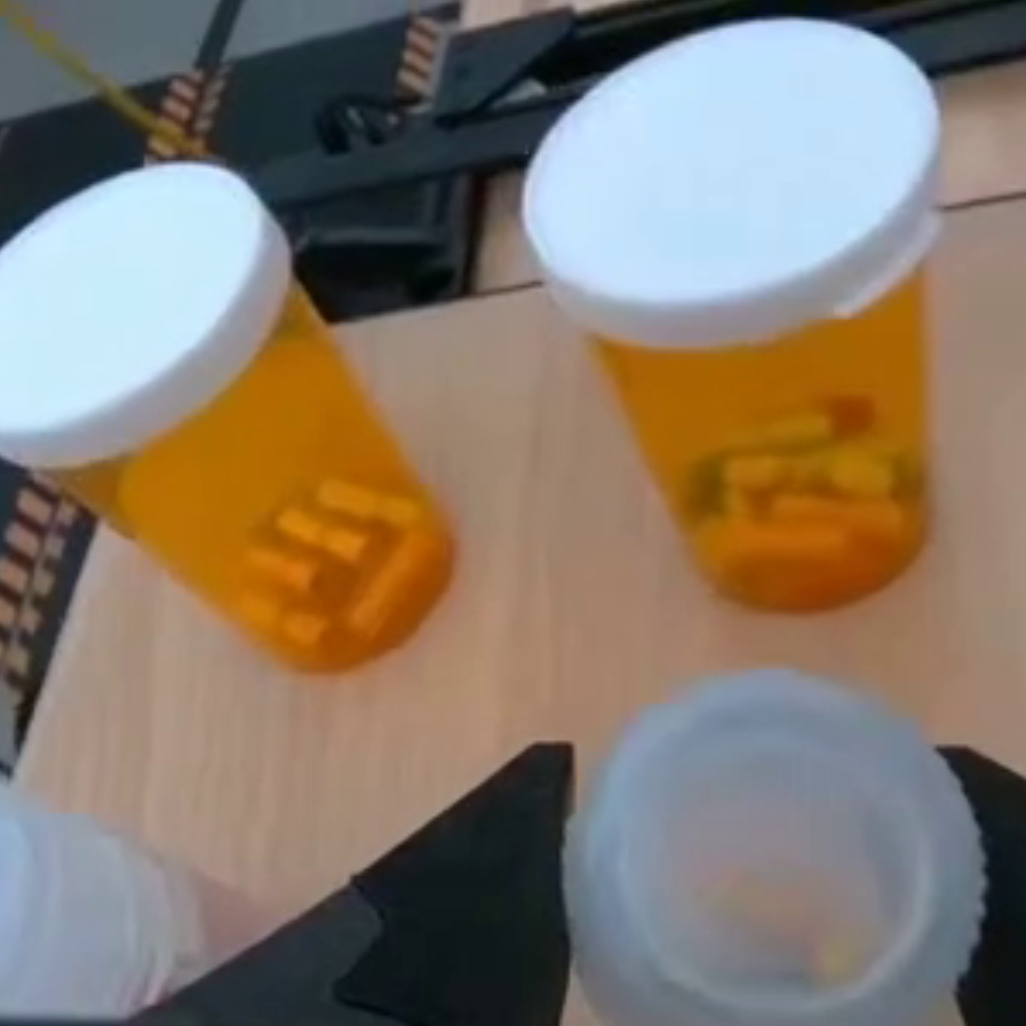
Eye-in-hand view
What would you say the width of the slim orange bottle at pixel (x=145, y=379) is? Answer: 3.9 cm
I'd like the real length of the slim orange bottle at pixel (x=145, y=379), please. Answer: 7.4 cm
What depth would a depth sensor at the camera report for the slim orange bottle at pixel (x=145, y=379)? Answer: 12.6 cm
